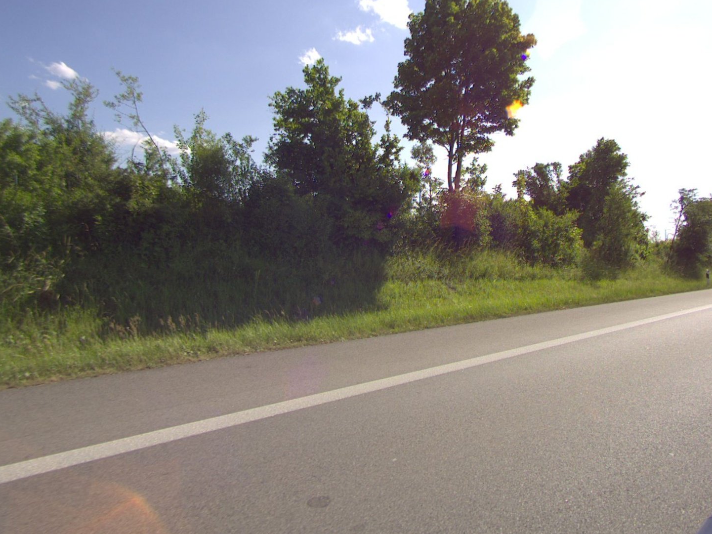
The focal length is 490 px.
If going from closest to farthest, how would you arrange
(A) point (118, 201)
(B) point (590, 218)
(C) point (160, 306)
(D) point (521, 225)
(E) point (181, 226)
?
(C) point (160, 306) < (A) point (118, 201) < (E) point (181, 226) < (D) point (521, 225) < (B) point (590, 218)

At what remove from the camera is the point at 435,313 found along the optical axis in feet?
39.3

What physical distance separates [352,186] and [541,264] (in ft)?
33.8

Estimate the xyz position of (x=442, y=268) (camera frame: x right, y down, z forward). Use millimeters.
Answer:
(3035, 71, 17236)

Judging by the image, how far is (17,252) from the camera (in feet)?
30.8

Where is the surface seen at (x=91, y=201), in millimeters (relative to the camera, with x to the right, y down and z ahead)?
(-5544, -1324, 10131)

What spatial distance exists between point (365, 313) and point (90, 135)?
9035mm

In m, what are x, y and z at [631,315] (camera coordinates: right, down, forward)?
(7.10, 1.21, 12.82)

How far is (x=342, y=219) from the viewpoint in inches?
579

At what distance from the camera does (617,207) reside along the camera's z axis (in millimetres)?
28880

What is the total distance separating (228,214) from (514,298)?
343 inches

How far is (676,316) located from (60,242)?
14603 mm

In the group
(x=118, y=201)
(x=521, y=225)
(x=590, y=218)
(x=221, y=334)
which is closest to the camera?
(x=221, y=334)

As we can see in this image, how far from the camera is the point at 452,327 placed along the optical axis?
34.2 feet

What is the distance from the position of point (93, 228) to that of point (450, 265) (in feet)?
38.3

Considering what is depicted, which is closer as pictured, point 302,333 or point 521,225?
point 302,333

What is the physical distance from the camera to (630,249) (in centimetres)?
3037

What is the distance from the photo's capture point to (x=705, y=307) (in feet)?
50.2

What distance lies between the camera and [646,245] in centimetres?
3742

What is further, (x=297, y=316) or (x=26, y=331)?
(x=297, y=316)

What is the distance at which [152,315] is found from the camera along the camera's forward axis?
31.4 feet

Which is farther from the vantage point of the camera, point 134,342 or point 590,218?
point 590,218

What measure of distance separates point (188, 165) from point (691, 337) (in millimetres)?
11731
